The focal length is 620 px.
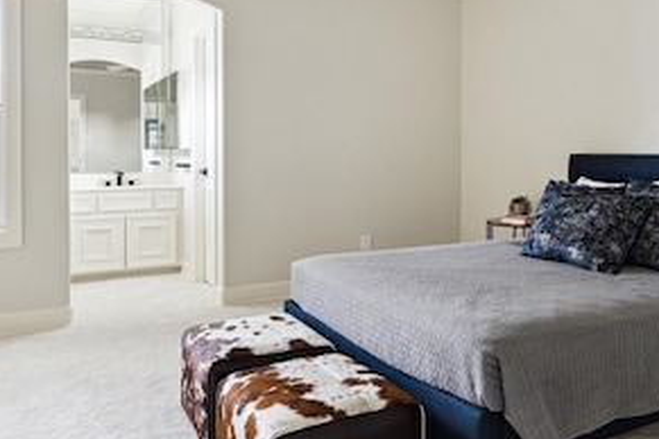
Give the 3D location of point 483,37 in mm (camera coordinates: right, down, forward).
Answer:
(1335, -1578, 5091)

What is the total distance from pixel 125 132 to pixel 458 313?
521 cm

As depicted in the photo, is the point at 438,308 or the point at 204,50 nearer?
the point at 438,308

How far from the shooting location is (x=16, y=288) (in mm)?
4052

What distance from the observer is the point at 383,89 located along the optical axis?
507 cm

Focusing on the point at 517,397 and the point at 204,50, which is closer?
the point at 517,397

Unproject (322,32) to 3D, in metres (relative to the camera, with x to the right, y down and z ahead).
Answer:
(-0.04, -1.49, 4.78)

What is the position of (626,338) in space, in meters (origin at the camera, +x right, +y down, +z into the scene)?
(1.03, 0.40, 2.10)

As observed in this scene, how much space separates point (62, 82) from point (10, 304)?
55.7 inches

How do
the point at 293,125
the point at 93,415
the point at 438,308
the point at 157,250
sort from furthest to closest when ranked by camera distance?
the point at 157,250
the point at 293,125
the point at 93,415
the point at 438,308

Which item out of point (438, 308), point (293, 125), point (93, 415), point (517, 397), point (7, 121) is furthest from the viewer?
point (293, 125)

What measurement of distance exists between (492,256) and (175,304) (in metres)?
2.58

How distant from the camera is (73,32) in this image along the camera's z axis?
6.21 m

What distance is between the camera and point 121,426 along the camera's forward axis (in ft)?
8.88

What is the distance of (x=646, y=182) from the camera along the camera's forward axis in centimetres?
354

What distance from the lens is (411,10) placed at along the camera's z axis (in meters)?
5.10

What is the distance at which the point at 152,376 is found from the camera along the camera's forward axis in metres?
3.28

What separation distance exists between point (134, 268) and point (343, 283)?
3729 mm

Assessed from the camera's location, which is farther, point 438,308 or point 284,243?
point 284,243

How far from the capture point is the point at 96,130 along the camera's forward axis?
635cm

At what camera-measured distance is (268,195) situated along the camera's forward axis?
4749 mm

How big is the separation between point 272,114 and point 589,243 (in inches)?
103

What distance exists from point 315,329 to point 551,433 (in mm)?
1334
